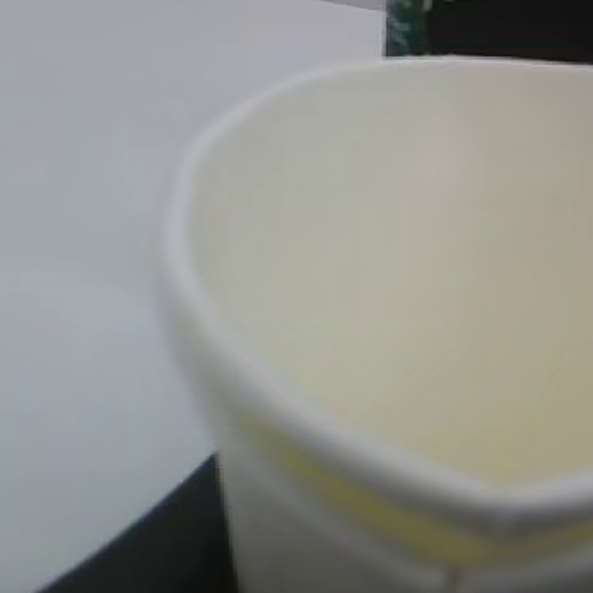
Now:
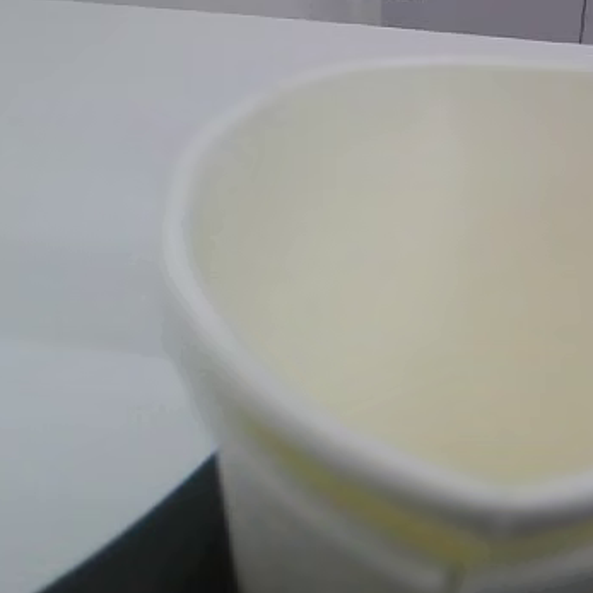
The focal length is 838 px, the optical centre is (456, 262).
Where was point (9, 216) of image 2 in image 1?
[142, 175]
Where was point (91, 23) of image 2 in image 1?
[210, 2]
